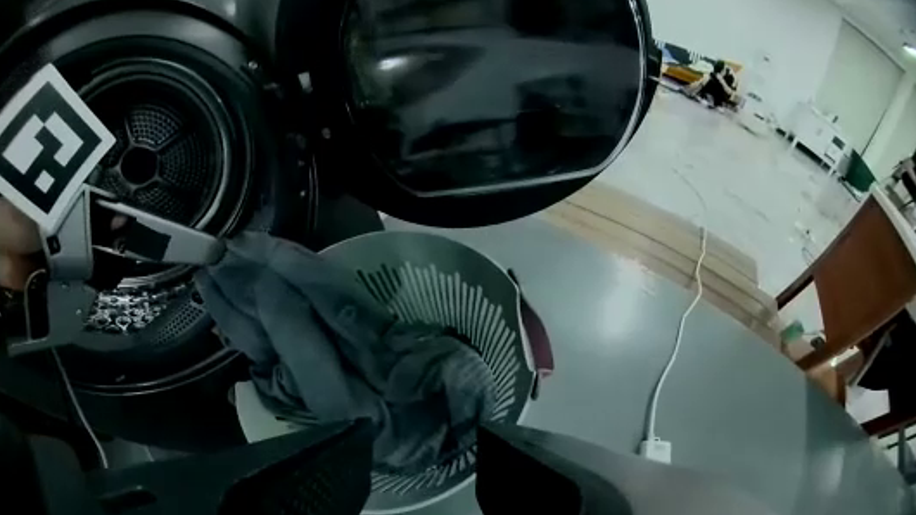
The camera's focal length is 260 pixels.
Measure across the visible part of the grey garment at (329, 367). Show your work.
True span ≈ 20.0 cm
Edge pixels: (299, 418), (372, 297)
Span in pixels = √((372 - 299)² + (418 - 297)²) = 141 px
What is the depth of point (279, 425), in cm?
29.3
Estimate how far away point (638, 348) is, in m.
0.47
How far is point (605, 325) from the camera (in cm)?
51.8
